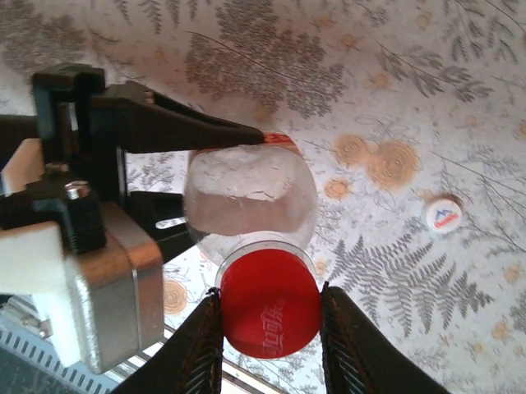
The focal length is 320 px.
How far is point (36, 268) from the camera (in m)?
0.080
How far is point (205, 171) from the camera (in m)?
0.153
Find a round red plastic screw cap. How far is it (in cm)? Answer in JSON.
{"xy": [271, 300], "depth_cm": 8.9}
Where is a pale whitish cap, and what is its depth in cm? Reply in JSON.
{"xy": [442, 213], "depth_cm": 28.6}
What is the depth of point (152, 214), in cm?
18.5
